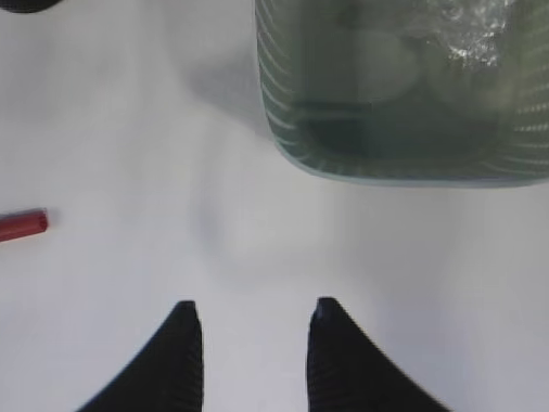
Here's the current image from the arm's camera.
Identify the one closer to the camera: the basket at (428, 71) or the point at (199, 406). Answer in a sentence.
The point at (199, 406) is closer to the camera.
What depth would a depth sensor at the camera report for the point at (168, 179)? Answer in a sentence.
Its depth is about 32.4 centimetres.
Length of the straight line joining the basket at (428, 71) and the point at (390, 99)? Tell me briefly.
Best guess: 2.6 centimetres.
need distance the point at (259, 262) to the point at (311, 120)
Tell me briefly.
Roughly 9.0 centimetres.
